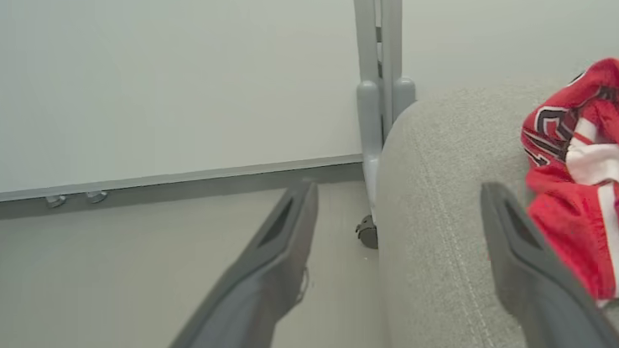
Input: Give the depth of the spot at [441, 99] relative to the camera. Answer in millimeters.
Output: 440
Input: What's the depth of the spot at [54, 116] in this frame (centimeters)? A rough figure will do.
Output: 80
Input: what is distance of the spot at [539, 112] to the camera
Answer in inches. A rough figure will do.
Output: 10
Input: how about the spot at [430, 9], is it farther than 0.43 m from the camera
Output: Yes
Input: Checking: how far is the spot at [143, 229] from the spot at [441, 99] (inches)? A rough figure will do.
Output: 26
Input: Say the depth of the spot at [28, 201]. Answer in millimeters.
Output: 1010
